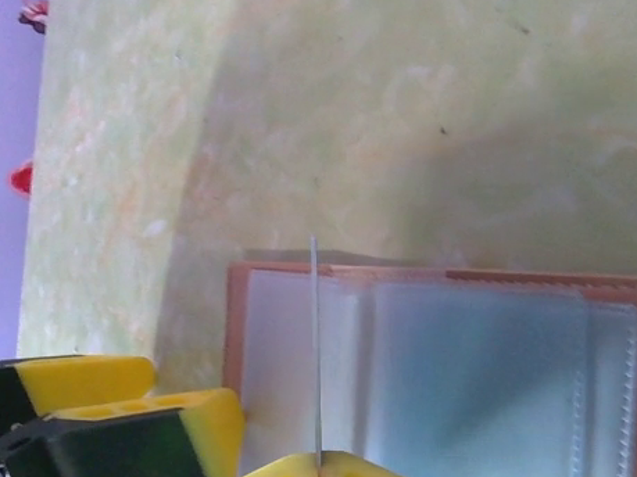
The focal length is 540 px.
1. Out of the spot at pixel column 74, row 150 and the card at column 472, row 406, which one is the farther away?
the spot at pixel column 74, row 150
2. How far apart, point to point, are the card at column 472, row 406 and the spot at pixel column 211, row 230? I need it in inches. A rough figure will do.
roughly 6 inches
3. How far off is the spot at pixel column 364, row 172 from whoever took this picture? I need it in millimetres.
roughly 169 millimetres
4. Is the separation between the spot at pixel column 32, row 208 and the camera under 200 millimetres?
no
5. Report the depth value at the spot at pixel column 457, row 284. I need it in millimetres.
roughly 139 millimetres
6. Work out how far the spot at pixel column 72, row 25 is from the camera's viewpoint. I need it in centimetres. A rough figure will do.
roughly 44 centimetres
